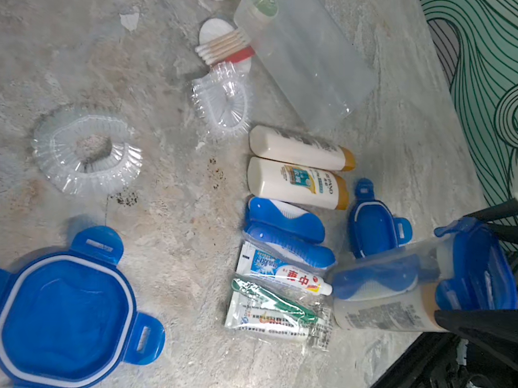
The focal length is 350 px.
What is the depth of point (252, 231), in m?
0.33
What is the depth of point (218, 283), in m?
0.31
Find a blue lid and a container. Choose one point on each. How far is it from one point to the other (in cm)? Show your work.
Blue lid: at (379, 231), depth ≈ 43.4 cm
Container: at (65, 322), depth ≈ 23.4 cm
Difference in the image plane ≈ 28.4 cm
Depth difference = 43.4 − 23.4 = 20.0 cm
Distance = √(difference in the image plane² + depth difference²) = √(28.4² + 20.0²) = 34.7 cm
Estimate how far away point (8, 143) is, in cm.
23.5
